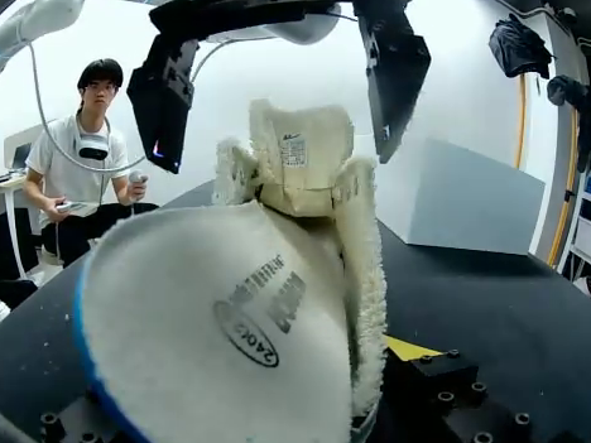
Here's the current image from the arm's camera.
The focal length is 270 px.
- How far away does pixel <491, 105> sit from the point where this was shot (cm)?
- Pixel <491, 105> sits about 116.9 centimeters away.
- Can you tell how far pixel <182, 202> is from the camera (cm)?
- 42.2 centimeters or so.
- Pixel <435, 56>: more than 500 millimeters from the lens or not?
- Yes
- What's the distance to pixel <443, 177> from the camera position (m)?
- 0.298 meters, roughly.
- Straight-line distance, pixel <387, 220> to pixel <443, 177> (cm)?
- Best guess: 12.1 centimeters.
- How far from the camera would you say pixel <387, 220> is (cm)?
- I'd say 39.5 centimeters.
